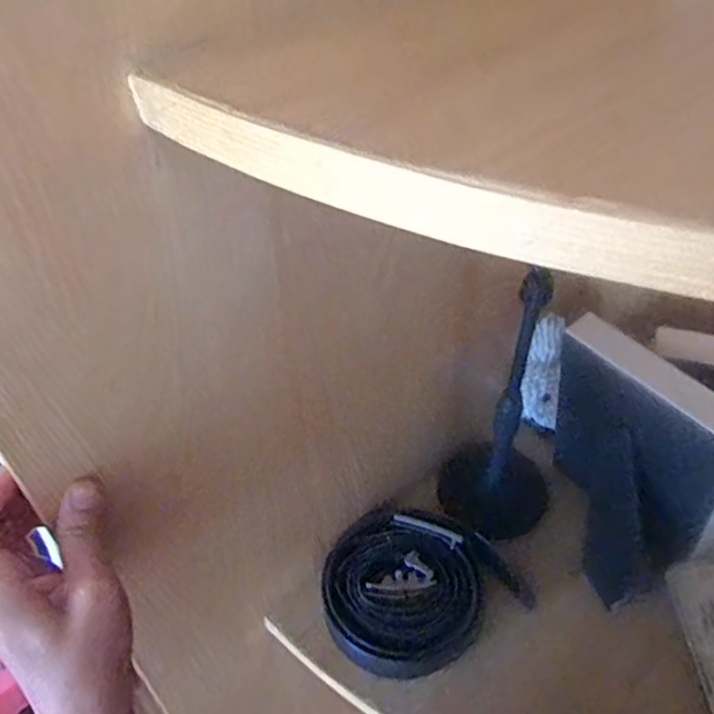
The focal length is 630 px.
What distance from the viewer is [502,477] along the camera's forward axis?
1.994 feet

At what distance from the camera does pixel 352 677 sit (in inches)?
20.79

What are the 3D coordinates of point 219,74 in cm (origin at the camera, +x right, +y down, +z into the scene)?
(-6.0, -12.3, 27.5)

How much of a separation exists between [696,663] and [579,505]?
0.16 m

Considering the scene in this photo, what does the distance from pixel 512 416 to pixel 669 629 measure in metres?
0.22

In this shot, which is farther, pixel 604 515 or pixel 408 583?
pixel 604 515

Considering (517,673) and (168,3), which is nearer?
(168,3)

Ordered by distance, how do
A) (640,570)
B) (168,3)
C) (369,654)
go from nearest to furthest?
(168,3), (369,654), (640,570)

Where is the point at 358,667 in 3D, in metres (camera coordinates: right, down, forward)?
(0.001, 0.259, 0.527)

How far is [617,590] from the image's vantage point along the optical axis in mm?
576

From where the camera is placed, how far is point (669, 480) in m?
0.60

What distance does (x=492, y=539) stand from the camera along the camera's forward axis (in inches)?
23.44

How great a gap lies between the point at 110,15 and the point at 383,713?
51.7 cm

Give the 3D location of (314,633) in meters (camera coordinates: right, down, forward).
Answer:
(-0.036, 0.239, 0.545)

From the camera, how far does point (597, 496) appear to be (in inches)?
24.60

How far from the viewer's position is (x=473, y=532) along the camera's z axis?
59.4cm

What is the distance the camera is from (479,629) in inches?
21.66

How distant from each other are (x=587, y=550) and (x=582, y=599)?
0.05 meters

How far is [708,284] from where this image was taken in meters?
0.17

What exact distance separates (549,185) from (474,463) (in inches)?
10.65

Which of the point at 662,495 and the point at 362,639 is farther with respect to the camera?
the point at 662,495

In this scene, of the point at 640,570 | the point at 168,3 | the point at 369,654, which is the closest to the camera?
the point at 168,3

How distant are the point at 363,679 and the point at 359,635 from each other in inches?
1.33
